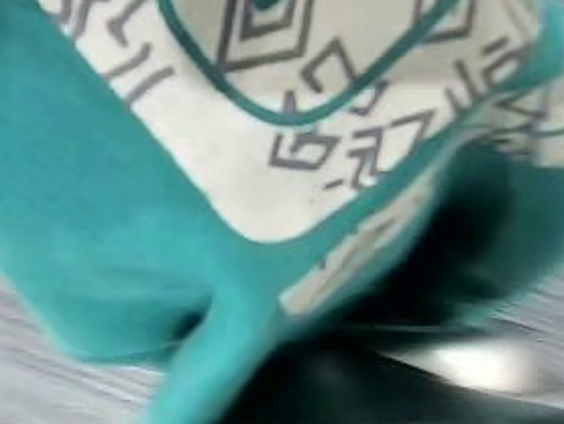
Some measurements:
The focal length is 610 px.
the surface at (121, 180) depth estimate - 6.8 cm
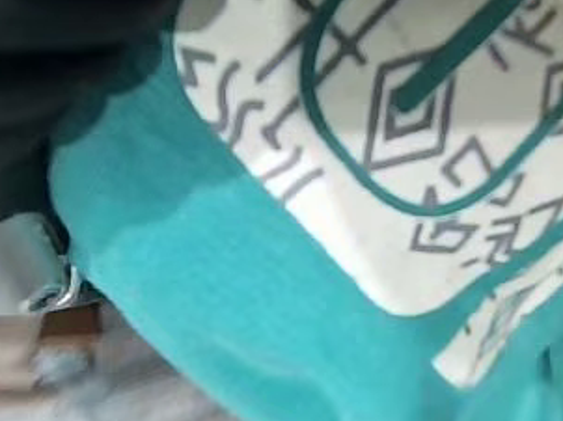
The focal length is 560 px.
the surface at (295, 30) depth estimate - 8.0 cm
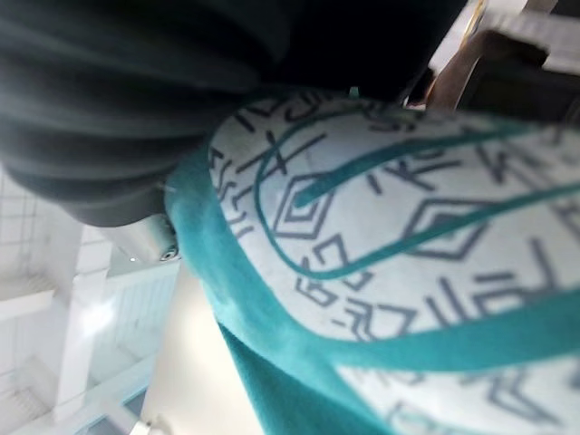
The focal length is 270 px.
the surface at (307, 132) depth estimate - 6.0 cm
